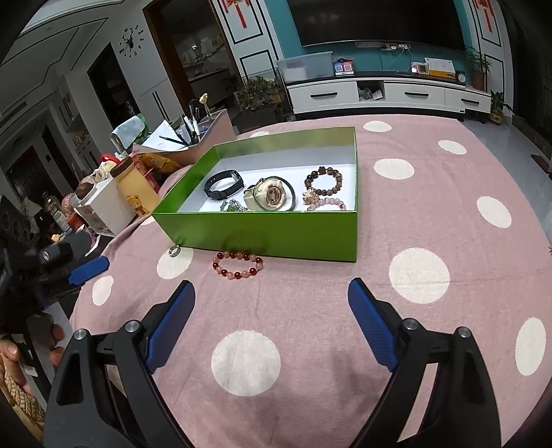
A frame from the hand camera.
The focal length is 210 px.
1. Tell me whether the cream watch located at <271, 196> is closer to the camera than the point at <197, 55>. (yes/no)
yes
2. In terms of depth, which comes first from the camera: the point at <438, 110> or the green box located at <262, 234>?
the green box located at <262, 234>
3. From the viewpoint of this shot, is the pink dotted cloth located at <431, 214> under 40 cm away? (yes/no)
yes
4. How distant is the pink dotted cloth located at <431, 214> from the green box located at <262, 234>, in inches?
8.8 in
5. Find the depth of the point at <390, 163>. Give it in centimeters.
32.4 cm
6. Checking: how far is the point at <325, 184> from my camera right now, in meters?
0.326 m
